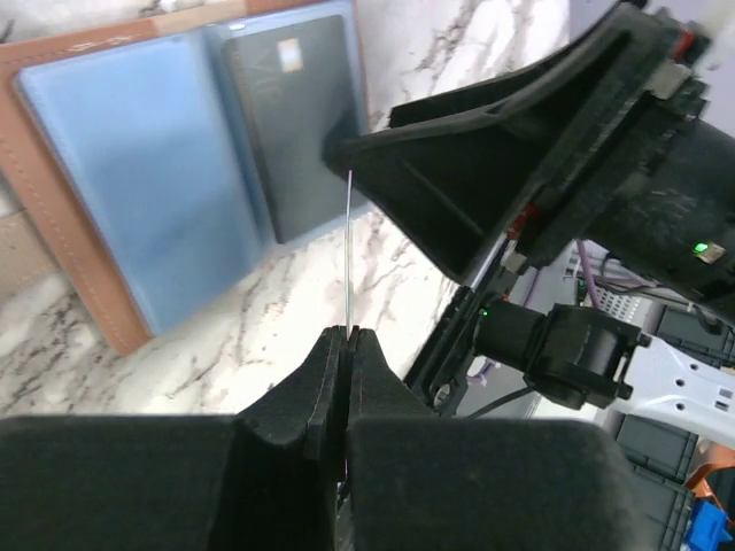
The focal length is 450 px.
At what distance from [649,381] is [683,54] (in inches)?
11.92

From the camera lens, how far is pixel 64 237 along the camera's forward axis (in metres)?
0.138

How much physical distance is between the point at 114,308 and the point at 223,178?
62 mm

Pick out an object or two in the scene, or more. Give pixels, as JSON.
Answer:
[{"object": "credit card", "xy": [348, 247]}]

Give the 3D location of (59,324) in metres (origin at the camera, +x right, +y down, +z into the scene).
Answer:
(-0.108, 0.015, 0.154)

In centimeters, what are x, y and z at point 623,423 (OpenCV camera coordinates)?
(122.2, 69.0, 216.5)

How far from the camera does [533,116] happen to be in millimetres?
148

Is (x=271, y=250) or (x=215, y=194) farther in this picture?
(x=271, y=250)

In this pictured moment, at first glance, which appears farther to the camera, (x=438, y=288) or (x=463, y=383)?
(x=463, y=383)

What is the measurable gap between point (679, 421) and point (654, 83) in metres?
0.330

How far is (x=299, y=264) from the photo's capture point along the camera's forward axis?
0.241 meters

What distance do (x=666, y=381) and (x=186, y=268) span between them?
0.369 m

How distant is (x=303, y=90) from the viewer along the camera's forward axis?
0.601ft

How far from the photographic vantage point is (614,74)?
126mm

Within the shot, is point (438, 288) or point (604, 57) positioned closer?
point (604, 57)

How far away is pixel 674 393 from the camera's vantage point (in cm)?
35.3

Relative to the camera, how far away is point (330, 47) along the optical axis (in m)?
0.185

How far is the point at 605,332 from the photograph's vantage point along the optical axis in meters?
0.383
